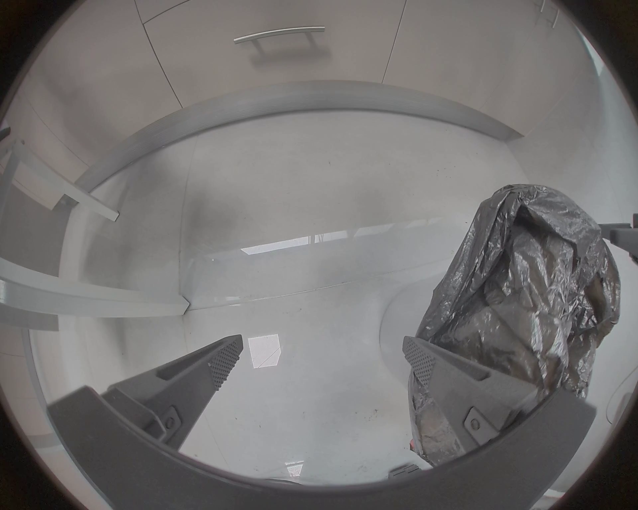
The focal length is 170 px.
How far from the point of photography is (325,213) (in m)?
0.307

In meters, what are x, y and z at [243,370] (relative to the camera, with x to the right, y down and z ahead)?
(-0.120, 0.187, 0.233)

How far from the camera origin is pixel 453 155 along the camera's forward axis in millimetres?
381

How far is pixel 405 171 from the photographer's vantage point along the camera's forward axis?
34.6 cm

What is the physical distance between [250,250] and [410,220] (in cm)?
30.7

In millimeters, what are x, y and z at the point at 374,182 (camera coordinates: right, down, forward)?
(117, -151, 332)

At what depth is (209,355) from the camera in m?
0.063

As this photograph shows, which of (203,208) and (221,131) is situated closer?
(203,208)

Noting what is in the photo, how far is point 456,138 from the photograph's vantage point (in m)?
0.411

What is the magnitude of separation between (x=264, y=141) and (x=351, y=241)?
0.311 m

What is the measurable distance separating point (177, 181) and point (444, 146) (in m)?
0.730

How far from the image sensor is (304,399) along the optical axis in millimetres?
225

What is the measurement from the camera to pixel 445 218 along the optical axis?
1.052ft

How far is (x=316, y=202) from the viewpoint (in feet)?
1.025

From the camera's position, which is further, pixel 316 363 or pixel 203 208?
pixel 203 208

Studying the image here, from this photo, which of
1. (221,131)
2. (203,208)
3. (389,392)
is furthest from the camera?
(221,131)

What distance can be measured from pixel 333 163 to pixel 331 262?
214 millimetres

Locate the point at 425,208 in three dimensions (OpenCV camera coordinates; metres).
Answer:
(0.230, -0.100, 0.323)

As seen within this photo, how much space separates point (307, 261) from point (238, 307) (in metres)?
0.137

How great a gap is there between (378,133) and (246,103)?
1.133 ft

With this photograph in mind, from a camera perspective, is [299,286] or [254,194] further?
[254,194]

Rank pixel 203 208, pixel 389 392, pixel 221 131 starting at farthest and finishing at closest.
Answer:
pixel 221 131, pixel 203 208, pixel 389 392

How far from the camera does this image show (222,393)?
21.9 centimetres
